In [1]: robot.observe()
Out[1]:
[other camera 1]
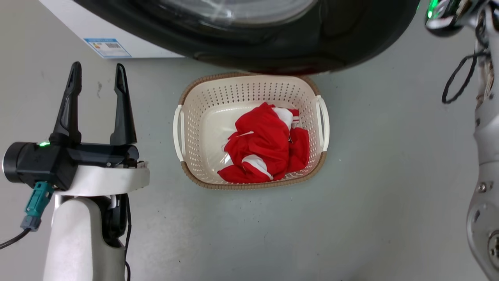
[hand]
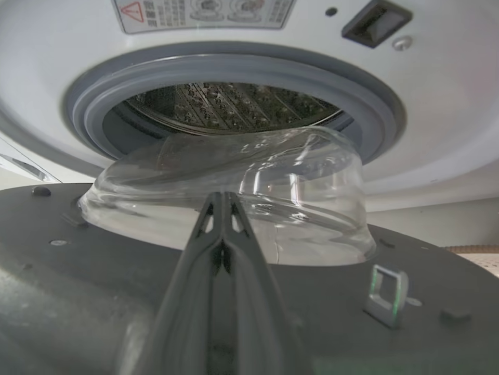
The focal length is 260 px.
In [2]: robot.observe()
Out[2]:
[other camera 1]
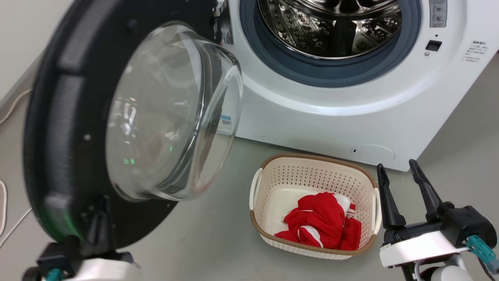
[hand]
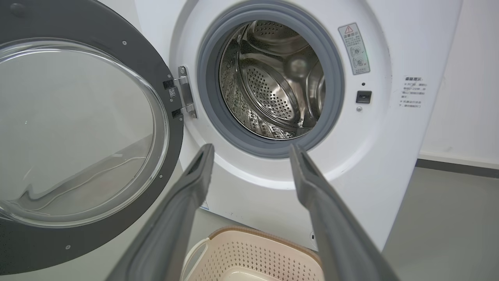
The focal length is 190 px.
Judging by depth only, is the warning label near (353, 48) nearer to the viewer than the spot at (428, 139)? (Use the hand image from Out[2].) Yep
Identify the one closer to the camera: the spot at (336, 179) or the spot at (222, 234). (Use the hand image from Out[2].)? spot at (336, 179)
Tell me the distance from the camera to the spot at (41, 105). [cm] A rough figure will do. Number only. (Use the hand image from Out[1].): 20
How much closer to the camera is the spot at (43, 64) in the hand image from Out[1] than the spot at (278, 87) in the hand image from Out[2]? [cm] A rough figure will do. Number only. 64
